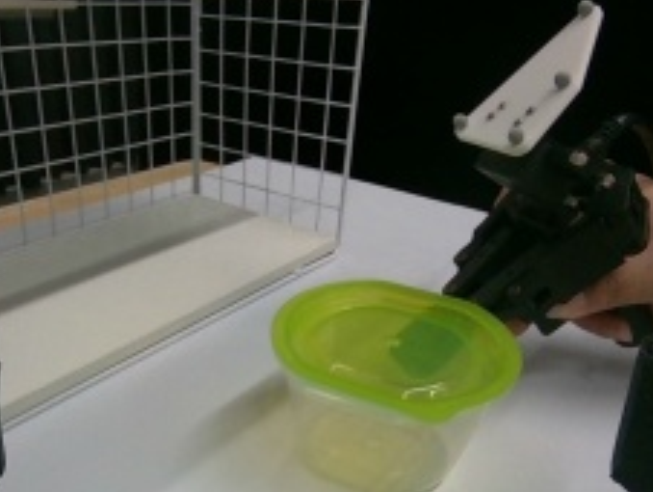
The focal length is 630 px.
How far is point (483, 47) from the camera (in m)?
0.70
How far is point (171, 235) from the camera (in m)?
0.48
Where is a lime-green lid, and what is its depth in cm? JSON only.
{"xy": [385, 342], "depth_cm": 28.5}
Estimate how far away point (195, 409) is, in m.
0.32
